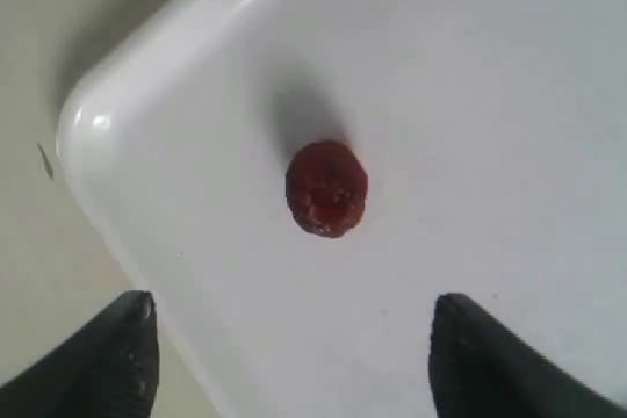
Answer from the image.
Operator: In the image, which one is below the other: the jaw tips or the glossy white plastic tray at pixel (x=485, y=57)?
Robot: The jaw tips appear below the glossy white plastic tray at pixel (x=485, y=57) in the image.
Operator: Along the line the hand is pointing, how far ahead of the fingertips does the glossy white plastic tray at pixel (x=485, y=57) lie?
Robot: Roughly 0.060 meters ahead of the tips.
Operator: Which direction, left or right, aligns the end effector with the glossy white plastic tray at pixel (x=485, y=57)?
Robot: Right!
